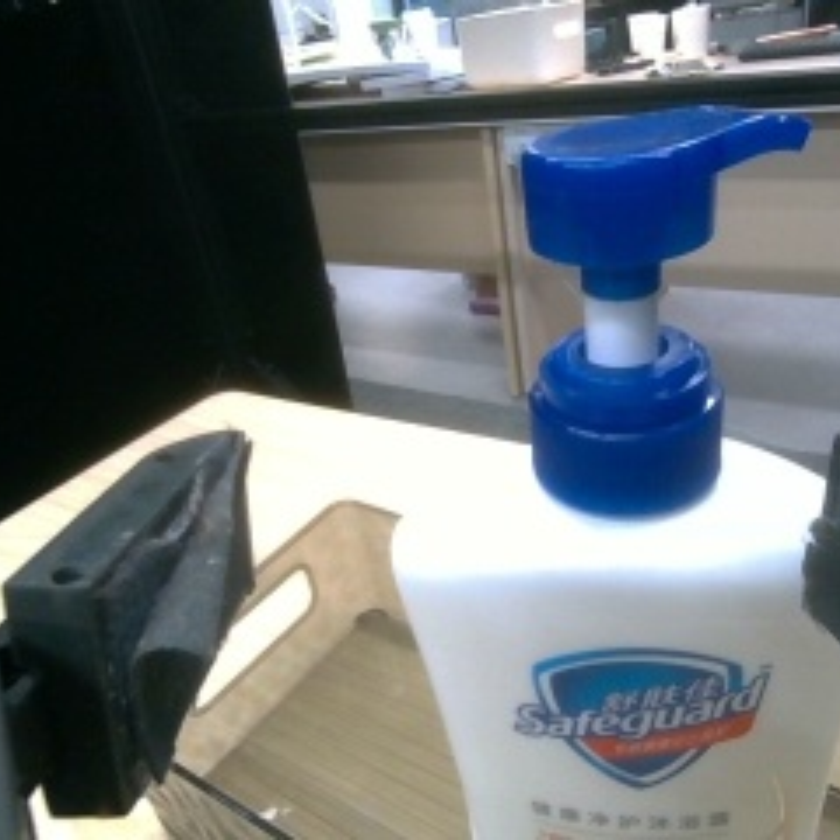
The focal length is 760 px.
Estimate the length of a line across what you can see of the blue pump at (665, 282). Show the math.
Physical size ≈ 6.8 cm
Opposite edges: (665, 113), (665, 509)
Size in the image = 509 - 113 = 396 px
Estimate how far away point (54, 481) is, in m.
1.387
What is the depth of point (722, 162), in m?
0.118
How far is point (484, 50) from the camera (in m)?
1.575
